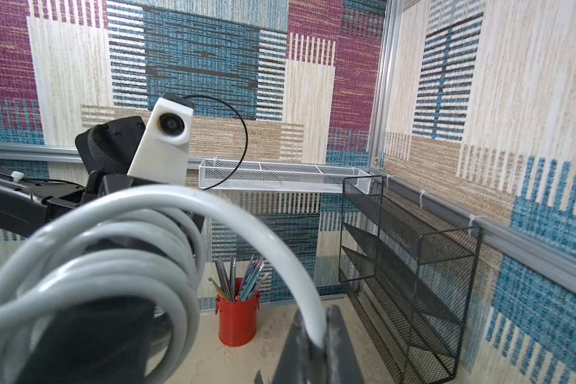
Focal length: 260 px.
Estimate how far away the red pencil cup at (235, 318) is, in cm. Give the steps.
Actual size ≈ 8.6 cm
Edges: (219, 318), (256, 318)
Apparent size = 256 - 219 = 37 px
Distance = focal length * actual size / apparent size = 260 * 8.6 / 37 = 60.4 cm
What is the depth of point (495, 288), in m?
0.44
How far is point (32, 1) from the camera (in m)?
0.52
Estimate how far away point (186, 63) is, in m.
0.62
